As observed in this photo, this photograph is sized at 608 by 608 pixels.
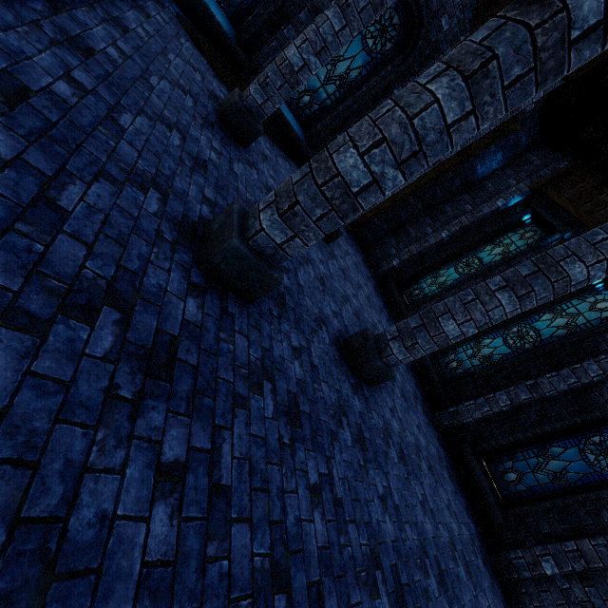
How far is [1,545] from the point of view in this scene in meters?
1.12

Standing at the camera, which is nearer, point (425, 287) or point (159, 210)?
point (159, 210)

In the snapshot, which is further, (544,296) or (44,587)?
(544,296)

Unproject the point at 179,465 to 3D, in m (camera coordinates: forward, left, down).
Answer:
(1.81, 0.74, 0.97)

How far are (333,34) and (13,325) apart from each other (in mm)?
5876

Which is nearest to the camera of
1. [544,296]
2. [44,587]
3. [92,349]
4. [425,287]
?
[44,587]

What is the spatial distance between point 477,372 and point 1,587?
9.74 m

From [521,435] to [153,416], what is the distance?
8.41 meters

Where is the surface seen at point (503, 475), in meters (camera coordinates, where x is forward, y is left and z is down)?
(7.28, -4.79, 4.10)

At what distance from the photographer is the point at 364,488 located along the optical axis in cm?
348

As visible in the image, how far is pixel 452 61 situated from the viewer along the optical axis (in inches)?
86.9

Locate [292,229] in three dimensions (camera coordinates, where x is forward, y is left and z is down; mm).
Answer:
(2752, 107, -675)

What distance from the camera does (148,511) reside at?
5.13 feet

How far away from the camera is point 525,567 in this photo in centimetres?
603

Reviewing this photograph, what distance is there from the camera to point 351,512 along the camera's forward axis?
305 centimetres

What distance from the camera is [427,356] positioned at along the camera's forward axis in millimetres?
9344

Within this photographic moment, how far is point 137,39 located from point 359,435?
627 centimetres

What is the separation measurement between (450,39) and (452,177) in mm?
4177

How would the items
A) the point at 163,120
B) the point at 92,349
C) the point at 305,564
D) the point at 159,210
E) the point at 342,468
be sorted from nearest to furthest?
the point at 92,349 → the point at 305,564 → the point at 159,210 → the point at 342,468 → the point at 163,120

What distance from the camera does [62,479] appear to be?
134cm

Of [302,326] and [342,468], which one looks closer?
[342,468]

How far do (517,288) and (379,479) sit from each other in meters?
3.13

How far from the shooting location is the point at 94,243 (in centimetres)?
207
